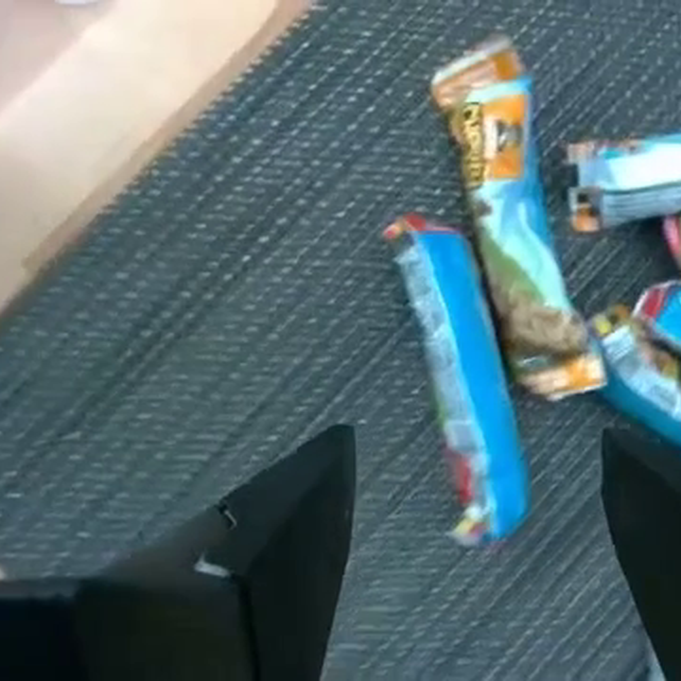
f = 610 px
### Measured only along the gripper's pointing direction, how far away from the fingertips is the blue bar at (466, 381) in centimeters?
It's 11.0 cm.

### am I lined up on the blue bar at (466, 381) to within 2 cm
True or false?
False.

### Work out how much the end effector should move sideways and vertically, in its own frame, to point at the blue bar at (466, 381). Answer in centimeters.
Go 0.5 cm to the right and 3.3 cm down.

